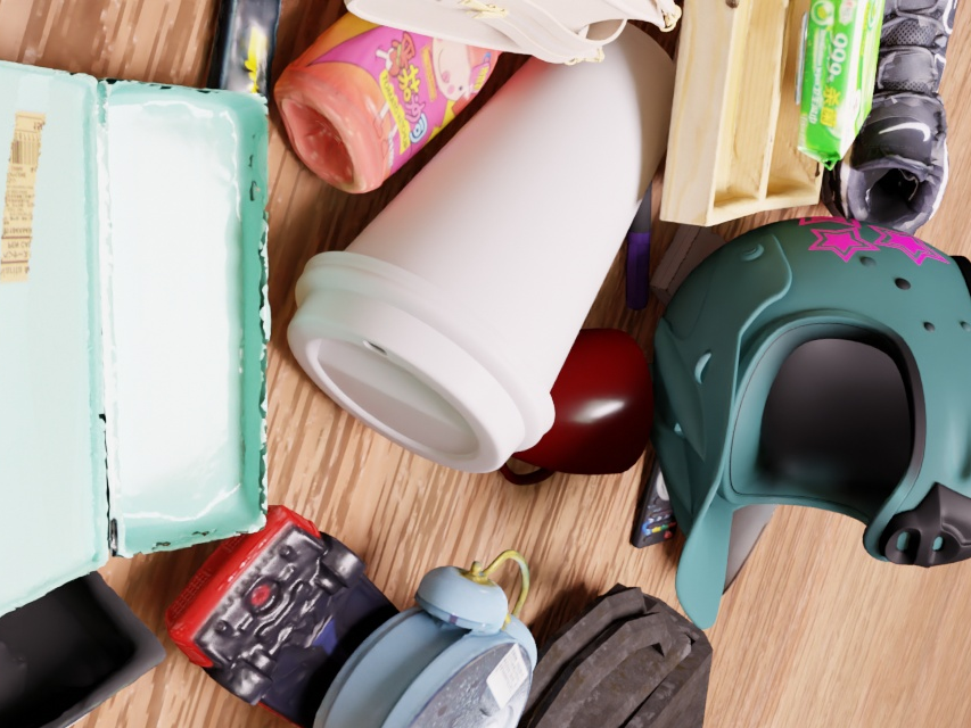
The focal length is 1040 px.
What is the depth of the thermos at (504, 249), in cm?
51.4
